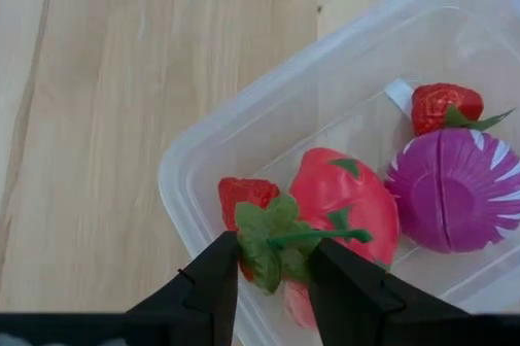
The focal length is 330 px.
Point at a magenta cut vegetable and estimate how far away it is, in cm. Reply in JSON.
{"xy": [464, 191], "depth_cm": 13.0}
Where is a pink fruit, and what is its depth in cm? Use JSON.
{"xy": [345, 206], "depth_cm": 13.2}
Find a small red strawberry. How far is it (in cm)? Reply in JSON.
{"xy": [262, 242], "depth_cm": 9.9}
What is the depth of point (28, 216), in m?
0.208
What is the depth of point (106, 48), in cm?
22.3
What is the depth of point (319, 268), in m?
0.088
